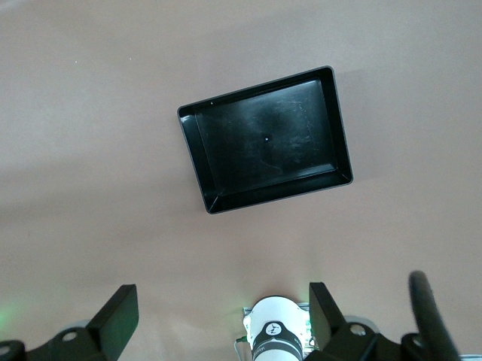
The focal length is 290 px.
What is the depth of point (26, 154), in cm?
77.3
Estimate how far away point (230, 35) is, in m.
0.642
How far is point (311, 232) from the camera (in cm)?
73.8
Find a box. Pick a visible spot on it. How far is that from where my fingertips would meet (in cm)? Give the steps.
Where the fingertips would meet: pixel (223, 287), depth ≈ 16.4 cm
Box: pixel (265, 149), depth ≈ 69.9 cm
Ahead = object depth − fingertip depth = 69.9 − 16.4 = 53.5 cm
Right of the fingertips ≈ 6.5 cm
Down from the fingertips ≈ -13.7 cm
Straight-line distance = √(ahead² + right² + down²) = √(53.5² + 6.5² + (-13.7)²) = 55.6 cm
